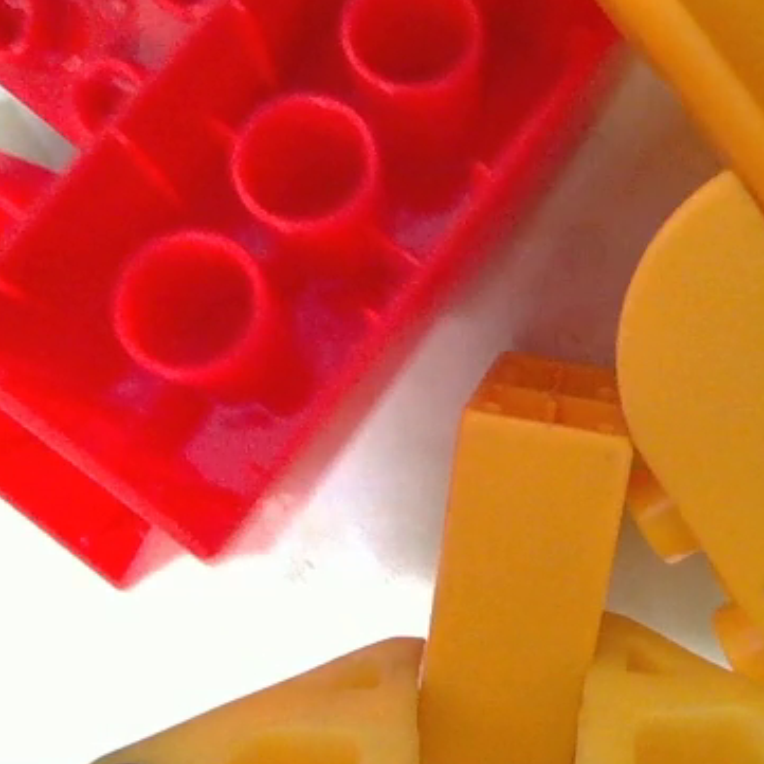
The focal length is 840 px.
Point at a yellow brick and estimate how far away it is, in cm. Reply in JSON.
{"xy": [547, 456], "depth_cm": 7.3}
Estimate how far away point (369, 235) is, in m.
0.075
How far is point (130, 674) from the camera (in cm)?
12.6
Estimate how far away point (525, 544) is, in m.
0.074
